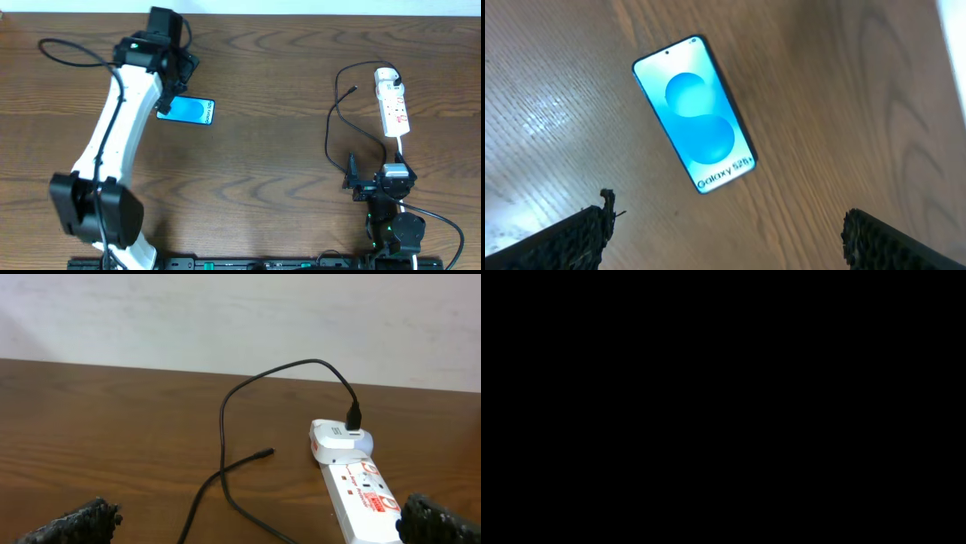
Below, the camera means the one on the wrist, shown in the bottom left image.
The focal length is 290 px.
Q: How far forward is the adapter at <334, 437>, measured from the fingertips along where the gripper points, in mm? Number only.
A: 235
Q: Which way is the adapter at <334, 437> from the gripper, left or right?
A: right
